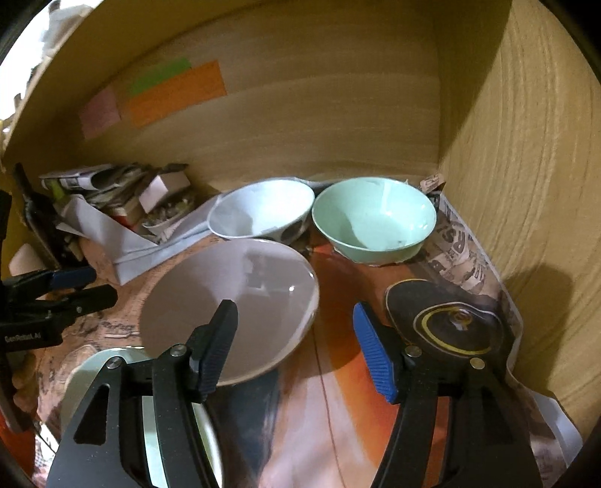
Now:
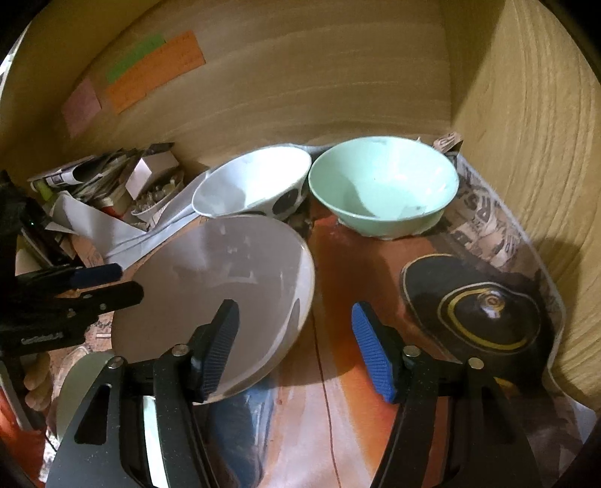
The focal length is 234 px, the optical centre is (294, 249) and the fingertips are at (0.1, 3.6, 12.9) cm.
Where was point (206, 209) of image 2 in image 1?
[219, 229]
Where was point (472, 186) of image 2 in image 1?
[451, 221]
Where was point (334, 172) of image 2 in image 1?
[334, 206]
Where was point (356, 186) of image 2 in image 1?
[351, 220]
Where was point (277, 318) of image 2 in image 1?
[285, 324]
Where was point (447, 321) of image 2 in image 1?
[422, 332]
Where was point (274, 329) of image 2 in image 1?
[282, 334]
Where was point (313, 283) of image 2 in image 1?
[317, 297]
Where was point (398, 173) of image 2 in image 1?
[387, 210]
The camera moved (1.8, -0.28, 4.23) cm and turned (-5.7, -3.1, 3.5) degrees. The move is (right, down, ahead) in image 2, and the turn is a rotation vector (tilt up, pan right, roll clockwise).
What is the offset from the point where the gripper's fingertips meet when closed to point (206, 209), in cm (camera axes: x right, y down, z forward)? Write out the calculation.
Same point in image 1: (219, 229)
Lens distortion: too large to triangulate
Estimated depth ≈ 24.9 cm
Right of the camera ≈ -9.9 cm
Down from the camera ≈ -4.6 cm
Offset = (right, down, depth) - fingertips = (-9.9, -4.6, 24.9) - (0.1, 3.6, 12.9) = (-10.0, -8.2, 12.0) cm
Would closing now pinch that exact spot? no
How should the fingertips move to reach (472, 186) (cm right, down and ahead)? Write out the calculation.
Same point in image 1: (451, 221)
Lens distortion: too large to triangulate
Estimated depth ≈ 21.2 cm
Right of the camera ≈ 21.5 cm
Down from the camera ≈ -7.7 cm
Offset = (right, down, depth) - fingertips = (21.5, -7.7, 21.2) - (0.1, 3.6, 12.9) = (21.4, -11.3, 8.3) cm
Would closing now pinch that exact spot? no
